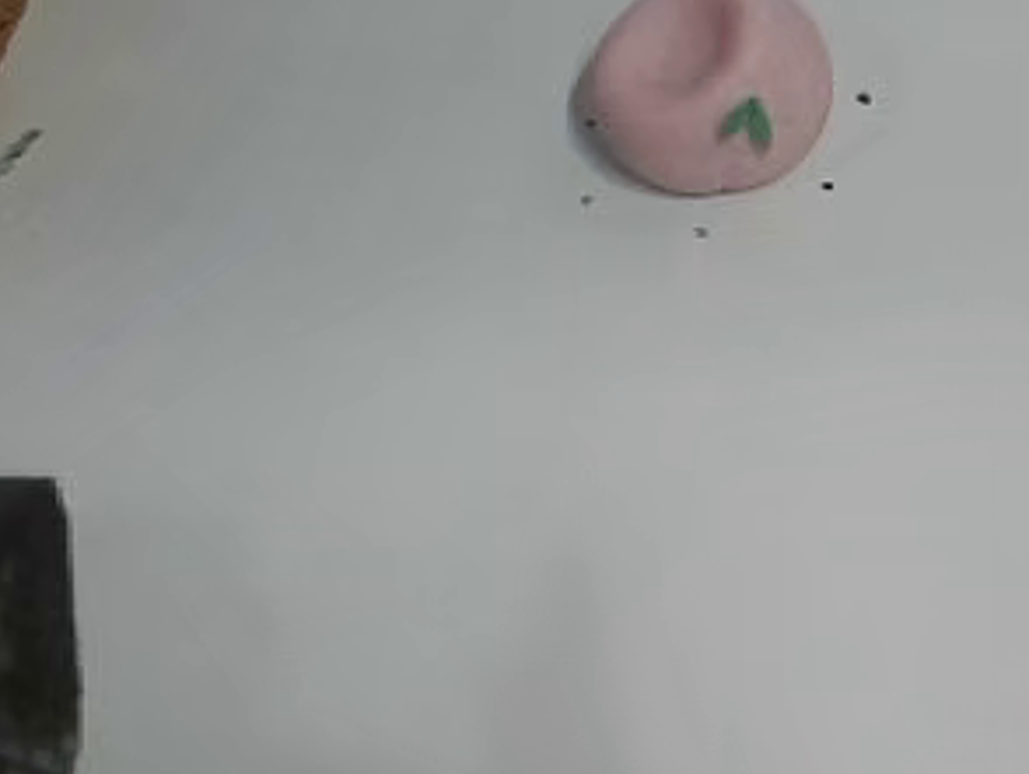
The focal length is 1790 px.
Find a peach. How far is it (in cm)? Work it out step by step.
Pixel: (701, 85)
Edge pixels: (623, 177), (799, 2)
Span in pixels = √((799 − 623)² + (177 − 2)²) = 248 px
Physical span ≈ 6.7 cm
Distance from the camera = focal length × physical span / span in pixels = 1790 × 6.7 / 248 = 48.4 cm
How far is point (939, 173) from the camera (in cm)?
48.4
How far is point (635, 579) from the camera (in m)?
0.399
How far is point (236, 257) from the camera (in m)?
0.471
